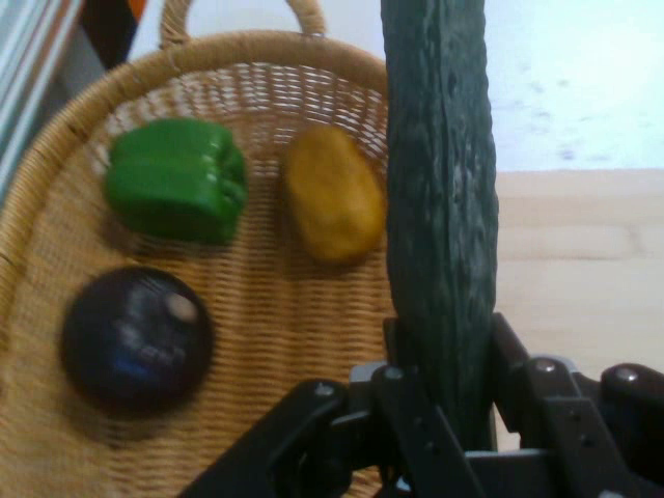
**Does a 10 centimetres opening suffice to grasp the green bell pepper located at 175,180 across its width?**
Yes.

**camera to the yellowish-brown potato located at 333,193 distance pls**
Around 36.9 centimetres.

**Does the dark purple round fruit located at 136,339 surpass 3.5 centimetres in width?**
Yes.

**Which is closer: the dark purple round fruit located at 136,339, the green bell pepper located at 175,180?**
It's the dark purple round fruit.

